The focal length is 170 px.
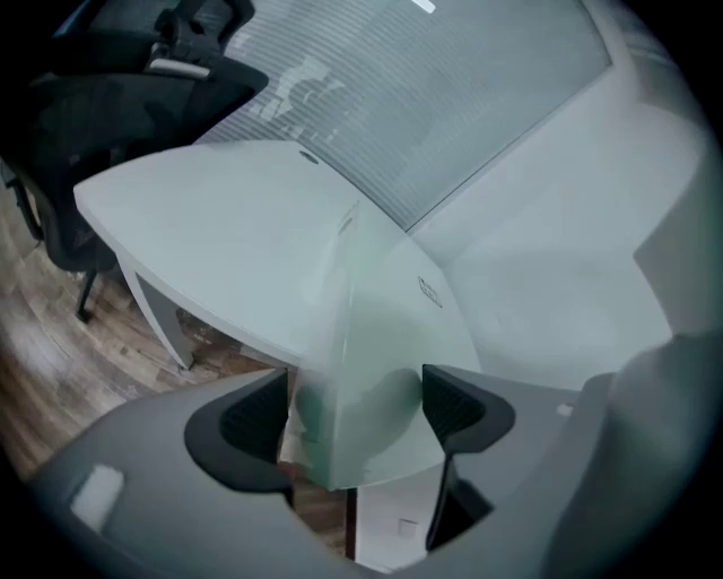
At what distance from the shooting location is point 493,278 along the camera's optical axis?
0.583 meters

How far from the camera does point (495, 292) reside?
55.3 cm

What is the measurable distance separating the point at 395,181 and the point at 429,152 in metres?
0.161

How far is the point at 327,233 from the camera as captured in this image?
0.259 meters

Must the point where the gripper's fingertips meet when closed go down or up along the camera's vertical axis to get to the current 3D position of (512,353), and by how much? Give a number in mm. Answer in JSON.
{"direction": "down", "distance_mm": 154}

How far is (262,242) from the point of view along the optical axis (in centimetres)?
16.3

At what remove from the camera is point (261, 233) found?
16.8cm

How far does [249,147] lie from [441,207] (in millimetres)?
656

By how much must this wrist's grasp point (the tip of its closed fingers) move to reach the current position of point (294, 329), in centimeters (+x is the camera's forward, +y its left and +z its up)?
(2.9, 6.6, 1.8)

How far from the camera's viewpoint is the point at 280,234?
0.188 m

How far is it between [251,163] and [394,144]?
0.472 meters

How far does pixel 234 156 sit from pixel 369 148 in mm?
446

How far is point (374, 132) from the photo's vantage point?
443mm

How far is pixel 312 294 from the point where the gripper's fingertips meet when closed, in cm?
9.9

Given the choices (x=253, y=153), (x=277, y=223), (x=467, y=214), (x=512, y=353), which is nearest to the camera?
(x=277, y=223)

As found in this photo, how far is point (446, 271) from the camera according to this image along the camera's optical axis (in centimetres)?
77.2

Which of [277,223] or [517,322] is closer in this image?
[277,223]

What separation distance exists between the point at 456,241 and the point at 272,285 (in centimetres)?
79.6

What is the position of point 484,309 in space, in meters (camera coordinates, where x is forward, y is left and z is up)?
(0.559, -0.461, -0.079)

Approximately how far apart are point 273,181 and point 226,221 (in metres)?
0.145

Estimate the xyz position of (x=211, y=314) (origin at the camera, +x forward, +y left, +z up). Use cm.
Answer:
(10.0, 10.9, -1.9)

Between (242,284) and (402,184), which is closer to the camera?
(242,284)

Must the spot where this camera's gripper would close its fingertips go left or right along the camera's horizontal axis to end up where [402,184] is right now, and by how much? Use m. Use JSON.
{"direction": "right", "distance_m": 0.144}

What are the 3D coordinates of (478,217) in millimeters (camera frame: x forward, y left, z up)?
(623, -506, 306)

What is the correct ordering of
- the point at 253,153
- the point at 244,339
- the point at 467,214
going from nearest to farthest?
the point at 244,339 < the point at 253,153 < the point at 467,214

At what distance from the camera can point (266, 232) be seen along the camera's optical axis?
0.173 metres

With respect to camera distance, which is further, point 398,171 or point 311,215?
point 398,171
